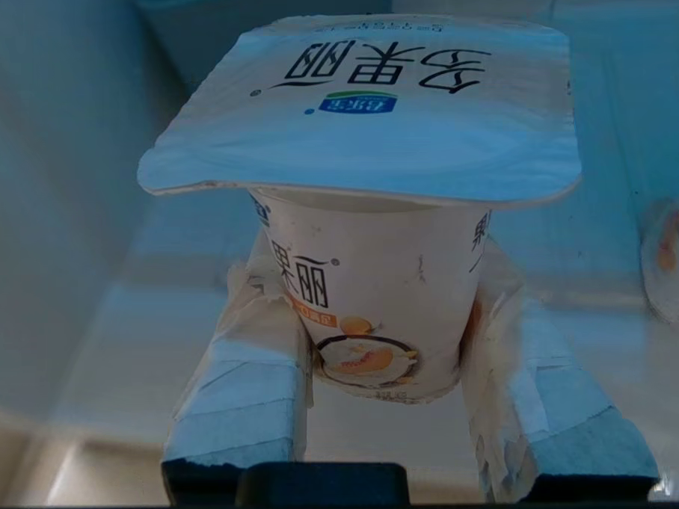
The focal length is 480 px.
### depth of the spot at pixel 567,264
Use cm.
17.2 cm

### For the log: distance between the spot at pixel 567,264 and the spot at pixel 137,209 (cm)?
16.7 cm

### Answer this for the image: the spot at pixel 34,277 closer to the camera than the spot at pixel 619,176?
yes

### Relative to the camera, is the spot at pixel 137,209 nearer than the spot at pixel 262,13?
no

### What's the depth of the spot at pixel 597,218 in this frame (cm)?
17.9 cm

